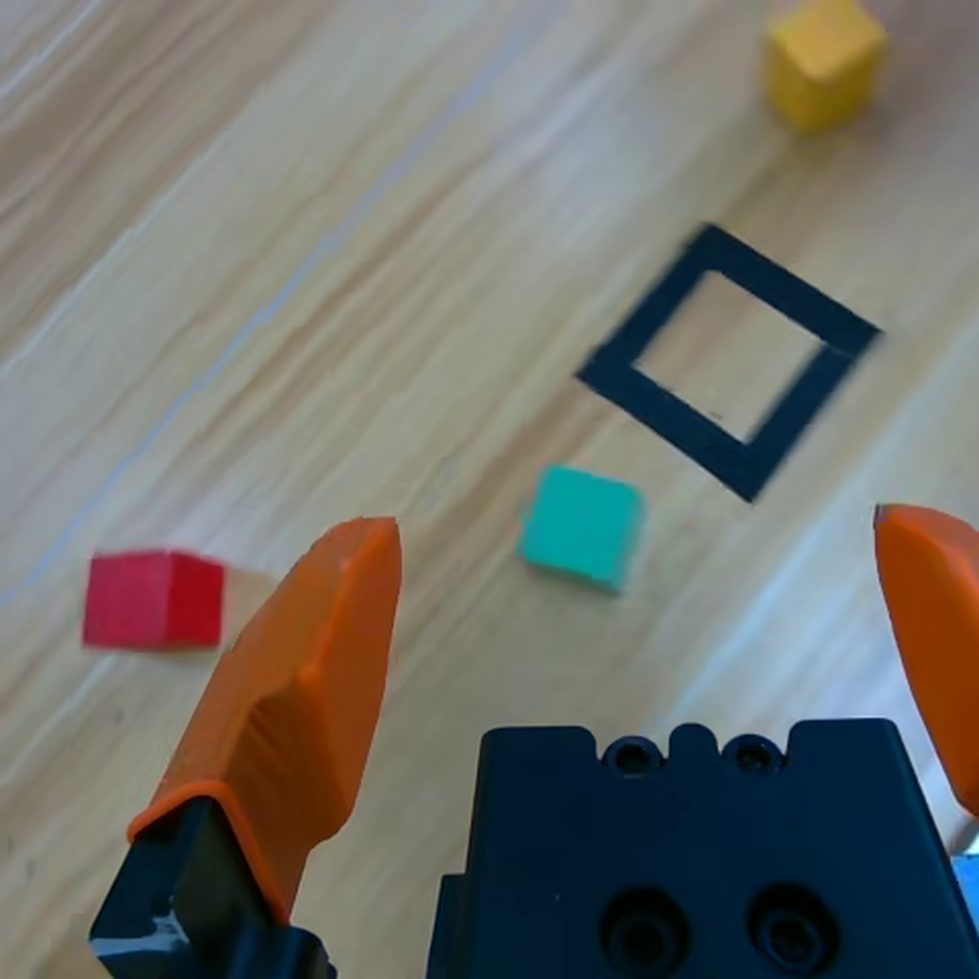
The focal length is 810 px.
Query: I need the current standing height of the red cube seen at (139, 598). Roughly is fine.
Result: about 0.04 m
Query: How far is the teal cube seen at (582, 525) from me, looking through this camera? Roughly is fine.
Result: about 0.32 m
